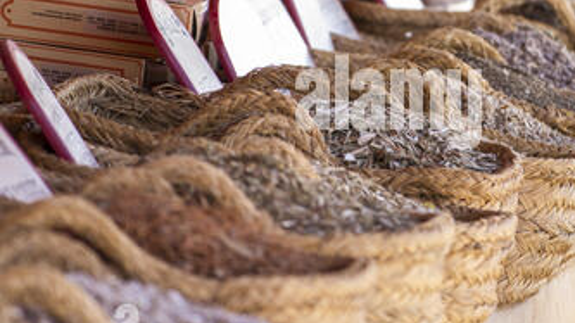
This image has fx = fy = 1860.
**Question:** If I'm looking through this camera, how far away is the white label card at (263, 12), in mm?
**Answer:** That's 2633 mm.

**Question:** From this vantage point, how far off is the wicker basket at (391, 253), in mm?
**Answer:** Looks like 1886 mm.

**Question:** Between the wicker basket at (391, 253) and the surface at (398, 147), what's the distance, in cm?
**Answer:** Somewhere around 35.3 cm.

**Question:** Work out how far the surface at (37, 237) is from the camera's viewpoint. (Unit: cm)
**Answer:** I'd say 177.3 cm.

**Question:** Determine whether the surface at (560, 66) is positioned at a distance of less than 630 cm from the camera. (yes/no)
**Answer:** yes

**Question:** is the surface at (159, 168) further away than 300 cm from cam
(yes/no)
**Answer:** no

